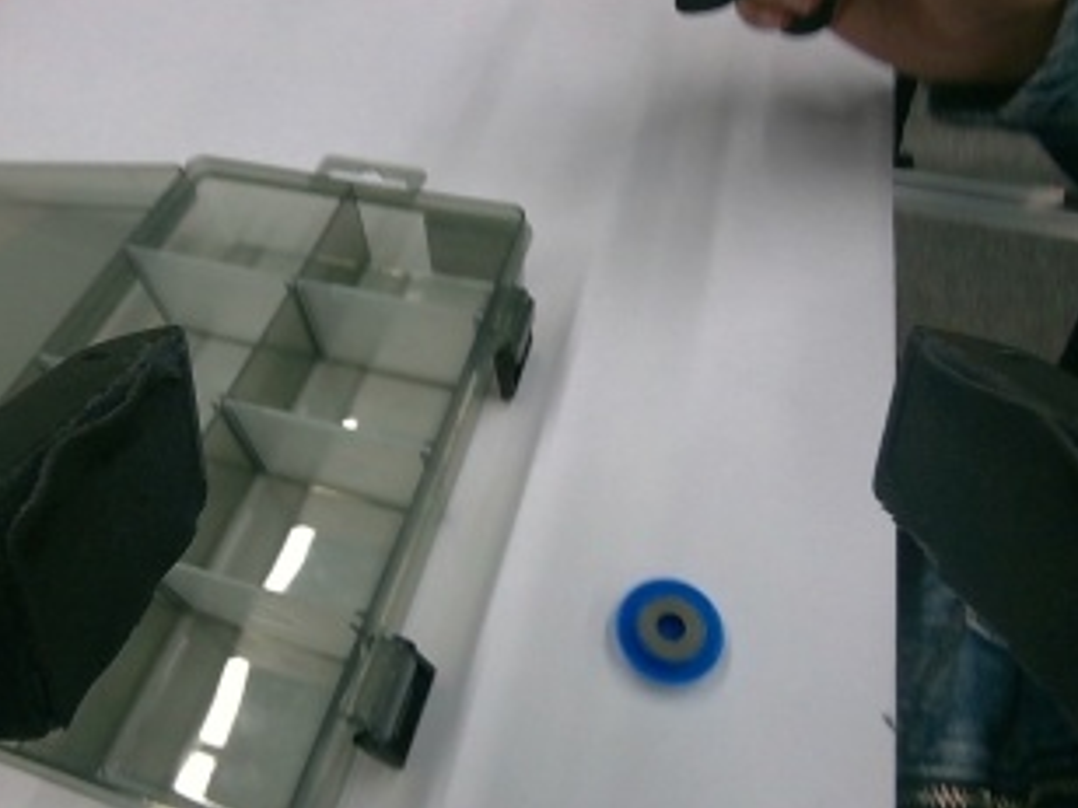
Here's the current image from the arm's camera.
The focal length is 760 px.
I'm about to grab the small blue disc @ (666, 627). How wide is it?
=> Something like 2.8 centimeters.
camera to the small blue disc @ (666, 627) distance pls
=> 21.1 centimeters or so.
